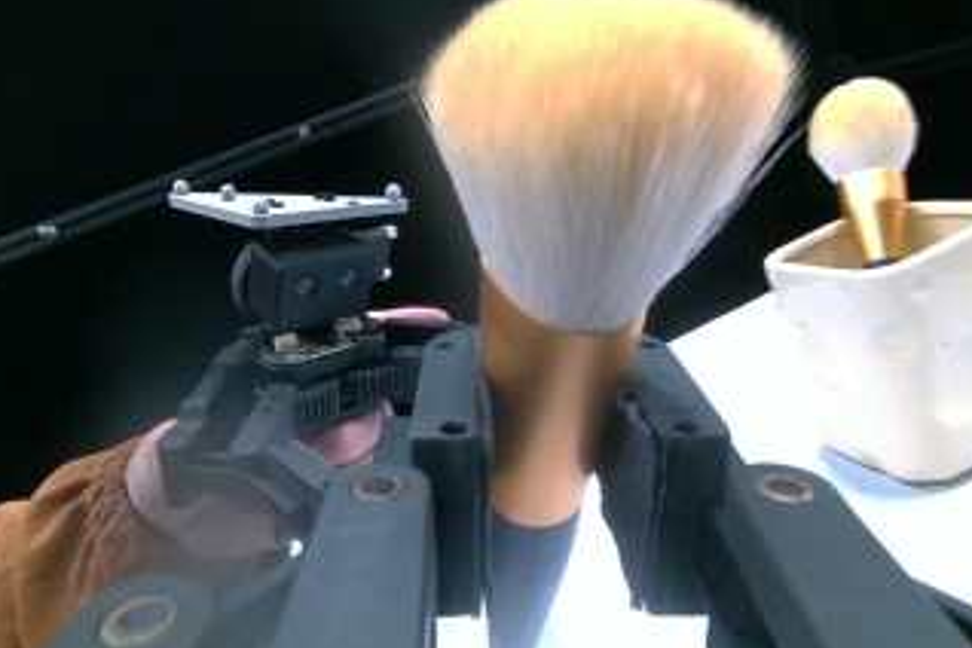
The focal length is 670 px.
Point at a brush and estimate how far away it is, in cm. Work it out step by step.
Location: (863, 129)
Edge pixels: (840, 86), (909, 229)
Size in the image = sqrt((909 - 840)^2 + (229 - 86)^2) = 159 px
Actual size ≈ 7.8 cm
Depth = focal length * actual size / size in the image = 670 * 7.8 / 159 = 32.9 cm
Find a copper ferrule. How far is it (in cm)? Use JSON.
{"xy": [872, 191], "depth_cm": 32.0}
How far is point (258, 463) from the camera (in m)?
0.181
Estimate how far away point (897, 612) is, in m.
0.051
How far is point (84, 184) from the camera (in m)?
0.999
